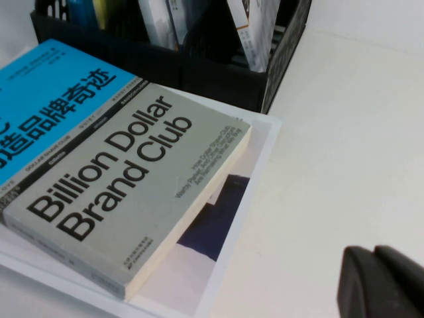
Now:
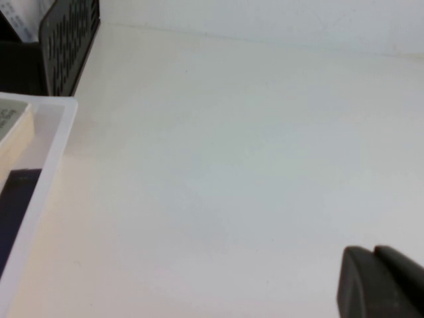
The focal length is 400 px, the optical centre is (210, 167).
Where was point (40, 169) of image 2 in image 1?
[248, 178]
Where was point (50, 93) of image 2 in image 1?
[261, 109]
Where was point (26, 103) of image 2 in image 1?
[249, 125]
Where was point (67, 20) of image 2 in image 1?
[286, 43]
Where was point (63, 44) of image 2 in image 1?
[278, 64]
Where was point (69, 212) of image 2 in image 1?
[258, 209]
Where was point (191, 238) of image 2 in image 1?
hidden
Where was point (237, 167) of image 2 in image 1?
[409, 204]
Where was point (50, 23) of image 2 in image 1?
[276, 54]
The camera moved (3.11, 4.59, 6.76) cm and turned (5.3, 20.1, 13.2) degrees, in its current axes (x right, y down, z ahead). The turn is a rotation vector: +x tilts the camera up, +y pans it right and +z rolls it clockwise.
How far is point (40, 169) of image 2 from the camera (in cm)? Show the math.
Match in image 1: (248, 178)
Lens distortion: small
Corrected for the turn = (248, 178) rotated by (-5.3, -20.1, -13.2) degrees = (112, 223)
Disparity in x = 112 − 40 = 72 px
Pixels from centre = 112 − 210 = -98 px
Depth = (focal length × move right − pixels from centre × move ahead) ÷ disparity = (400 × 3.11 − (-98) × 6.76) ÷ 72 = (1244 − (-662.48)) ÷ 72 = 1906.48 ÷ 72 = 26.5 cm
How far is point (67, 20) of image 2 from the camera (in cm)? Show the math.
Match in image 1: (286, 43)
Lens distortion: small
Corrected for the turn = (286, 43) rotated by (-5.3, -20.1, -13.2) degrees = (119, 84)
Disparity in y = 84 − 20 = 64 px
Pixels from centre = 84 − 167 = -83 px
Depth = (focal length × move down − pixels from centre × move ahead) ÷ disparity = (400 × 4.59 − (-83) × 6.76) ÷ 64 = (1836 − (-561.08)) ÷ 64 = 2397.08 ÷ 64 = 37.5 cm
